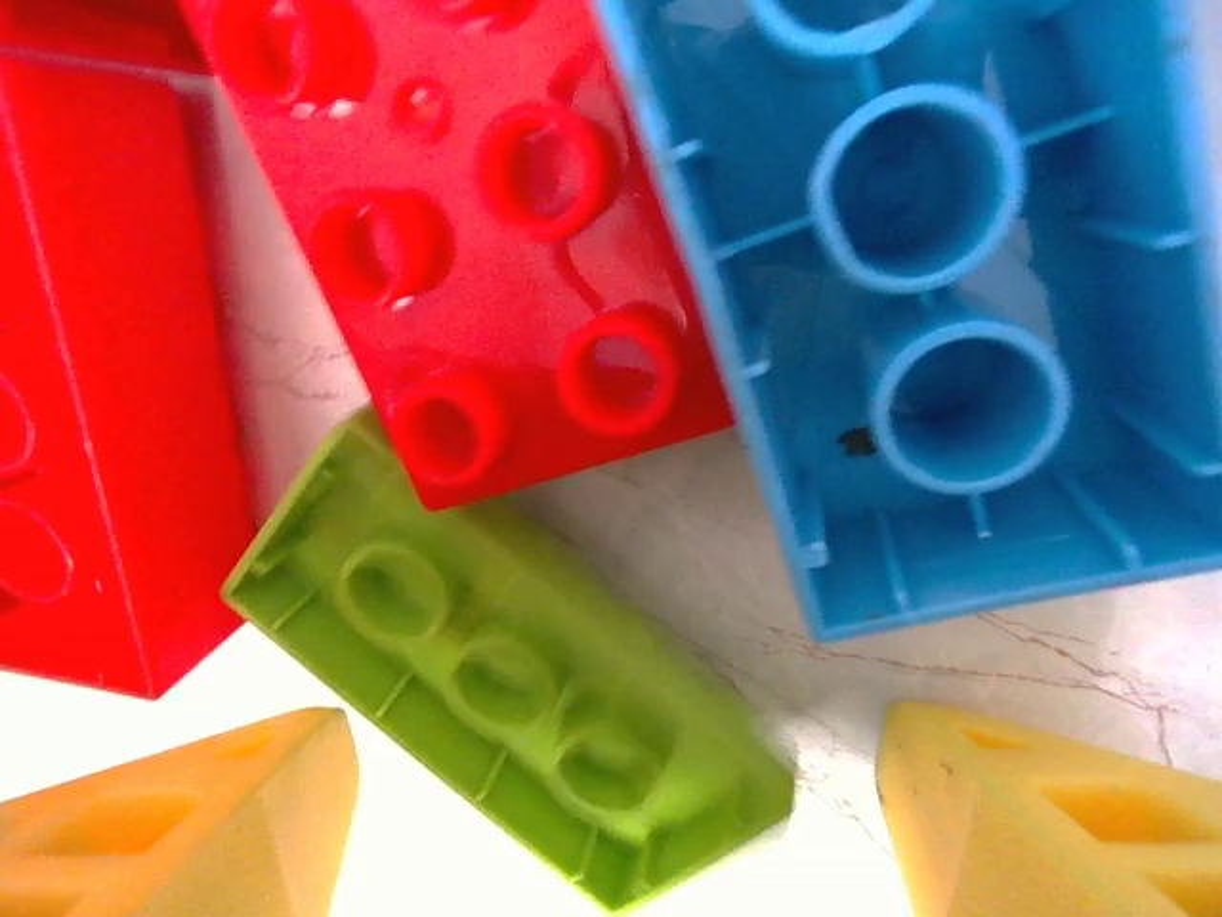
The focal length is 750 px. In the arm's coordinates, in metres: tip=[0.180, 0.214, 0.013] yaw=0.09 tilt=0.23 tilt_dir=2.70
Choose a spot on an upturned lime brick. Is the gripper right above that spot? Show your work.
Upturned lime brick: pixel (518, 690)
Spot straight below the gripper: (614, 744)
Error right in the image ≈ -0.011 m
Error up in the image ≈ 0.010 m
Image right, in the arm's axes = (cos(yaw), sin(yaw)) = (cos(0.09), sin(0.09)) = (0.996, 0.090)
Image up, in the arm's axes = (-sin(yaw), cos(yaw)) = (-0.090, 0.996)
Move = error right × image right + error up × image up = -0.011 × (0.996, 0.090) + 0.010 × (-0.090, 0.996) = (-0.012, 0.009) m
Goal = tip + move = (0.180, 0.214) + (-0.012, 0.009) = (0.168, 0.223) m
Length of the move = √((-0.012)² + 0.009²) = 0.015 m
Lined up (within 0.02 m)? 0.015 < 0.02, so yes
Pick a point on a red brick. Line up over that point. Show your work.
Red brick: pixel (480, 213)
Spot straight below the gripper: (614, 744)
Error right in the image ≈ -0.007 m
Error up in the image ≈ 0.063 m
Image right, in the arm's axes = (cos(yaw), sin(yaw)) = (cos(0.09), sin(0.09)) = (0.996, 0.090)
Image up, in the arm's axes = (-sin(yaw), cos(yaw)) = (-0.090, 0.996)
Move = error right × image right + error up × image up = -0.007 × (0.996, 0.090) + 0.063 × (-0.090, 0.996) = (-0.013, 0.062) m
Goal = tip + move = (0.180, 0.214) + (-0.013, 0.062) = (0.167, 0.276) m
Length of the move = √((-0.013)² + 0.062²) = 0.063 m
Lined up to begin with (within 0.02 m)? 0.063 ≥ 0.02, so no
